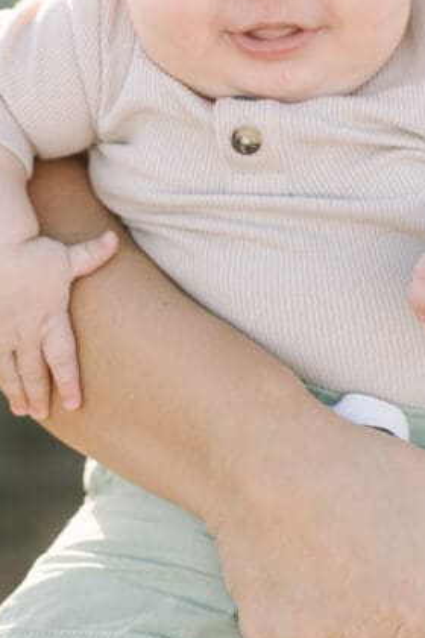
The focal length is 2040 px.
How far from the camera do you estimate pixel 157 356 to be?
1.80m

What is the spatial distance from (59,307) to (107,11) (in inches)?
11.2

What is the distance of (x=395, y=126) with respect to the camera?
5.99ft

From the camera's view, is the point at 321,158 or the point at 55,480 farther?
the point at 55,480

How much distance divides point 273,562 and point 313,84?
421mm

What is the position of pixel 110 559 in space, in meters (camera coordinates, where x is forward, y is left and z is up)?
(1.84, 0.09, -0.21)

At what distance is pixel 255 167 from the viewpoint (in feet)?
5.95

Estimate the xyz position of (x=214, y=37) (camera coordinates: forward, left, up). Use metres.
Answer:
(1.78, 0.00, 0.25)

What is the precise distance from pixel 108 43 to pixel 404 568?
562 millimetres

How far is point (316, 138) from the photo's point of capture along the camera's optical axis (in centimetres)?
180

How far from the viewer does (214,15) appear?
177 centimetres

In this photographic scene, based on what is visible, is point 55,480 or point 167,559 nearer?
point 167,559

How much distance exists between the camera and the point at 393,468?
67.9 inches

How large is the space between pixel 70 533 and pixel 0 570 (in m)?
2.60

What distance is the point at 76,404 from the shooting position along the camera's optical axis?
1849 mm

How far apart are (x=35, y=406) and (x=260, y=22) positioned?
0.41m

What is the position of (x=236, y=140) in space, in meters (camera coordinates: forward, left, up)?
(1.81, -0.02, 0.16)

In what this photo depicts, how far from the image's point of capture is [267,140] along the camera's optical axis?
5.91 feet

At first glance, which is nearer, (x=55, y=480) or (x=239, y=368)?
(x=239, y=368)

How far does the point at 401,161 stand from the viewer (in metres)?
1.83

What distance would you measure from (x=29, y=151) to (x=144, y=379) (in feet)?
0.87
